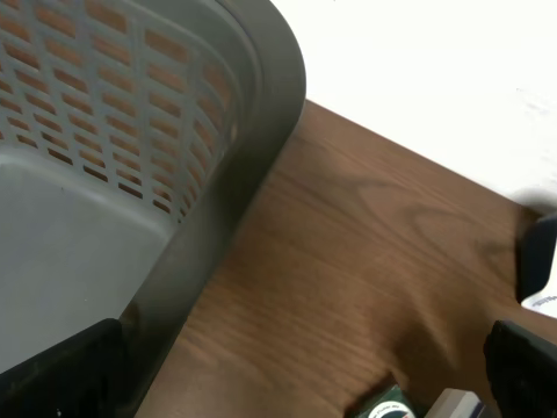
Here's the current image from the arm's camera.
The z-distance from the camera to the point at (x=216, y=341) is 15 inches.
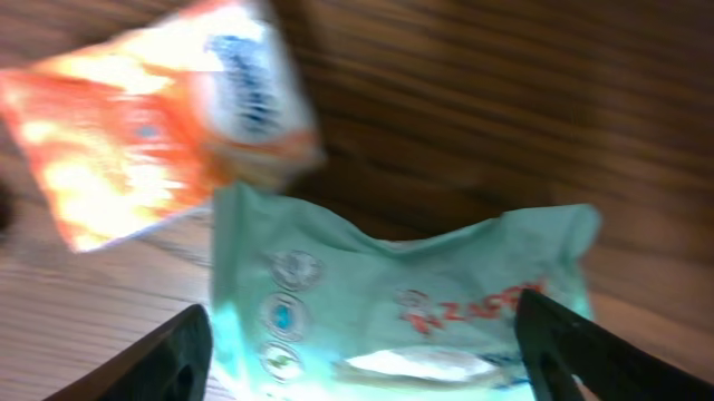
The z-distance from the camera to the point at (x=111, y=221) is 4 inches.
